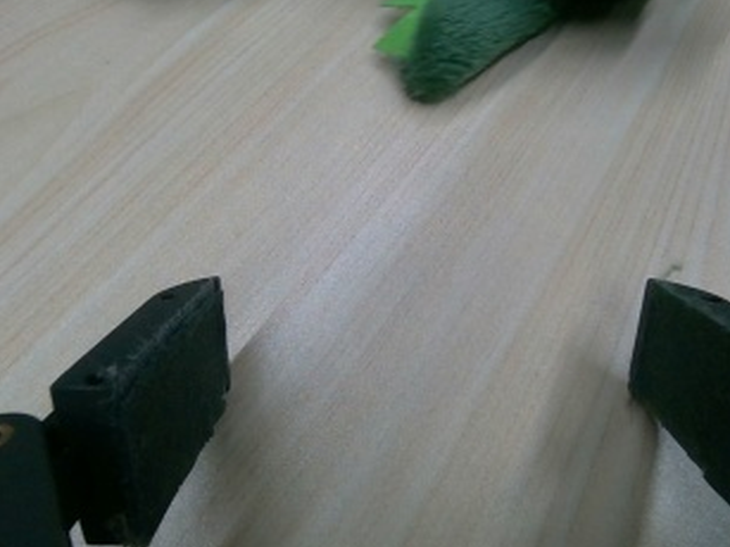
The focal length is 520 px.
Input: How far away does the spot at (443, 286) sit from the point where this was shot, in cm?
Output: 11.3 centimeters.
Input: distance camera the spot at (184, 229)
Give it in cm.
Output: 12.2 centimeters.
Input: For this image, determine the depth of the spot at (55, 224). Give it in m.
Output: 0.124 meters.
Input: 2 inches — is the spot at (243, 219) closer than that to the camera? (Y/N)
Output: N.
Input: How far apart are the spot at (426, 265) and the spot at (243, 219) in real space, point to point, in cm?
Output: 4.4 centimeters.
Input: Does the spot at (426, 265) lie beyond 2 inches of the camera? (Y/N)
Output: Y.
